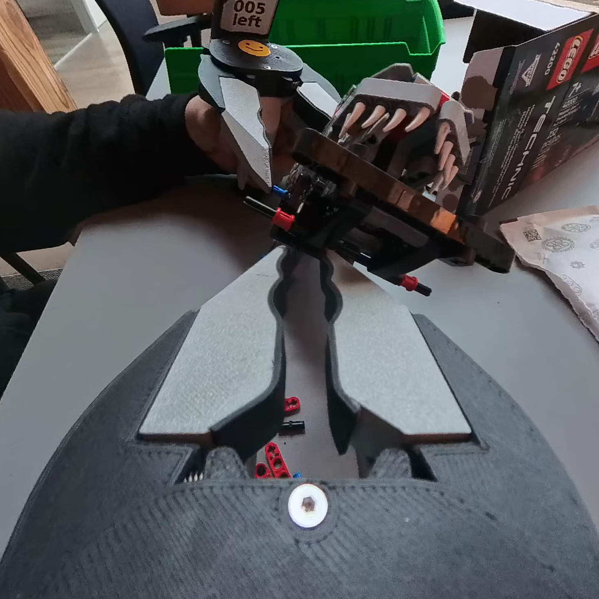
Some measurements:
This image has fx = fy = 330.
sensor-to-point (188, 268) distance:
0.28 meters.
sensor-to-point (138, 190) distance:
0.34 meters.
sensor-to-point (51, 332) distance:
0.26 meters.
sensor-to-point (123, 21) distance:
0.94 meters.
